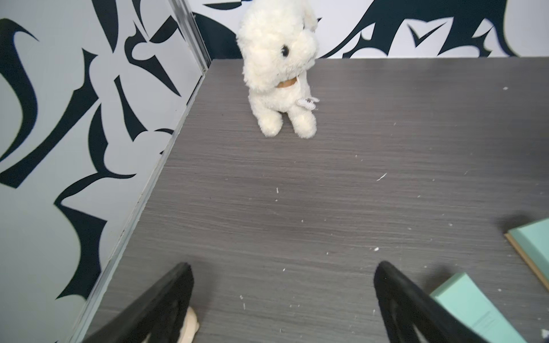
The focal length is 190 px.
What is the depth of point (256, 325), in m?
0.252
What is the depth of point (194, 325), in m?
0.239
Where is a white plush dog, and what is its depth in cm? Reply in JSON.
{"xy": [277, 42], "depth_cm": 24.9}
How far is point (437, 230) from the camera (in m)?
0.287
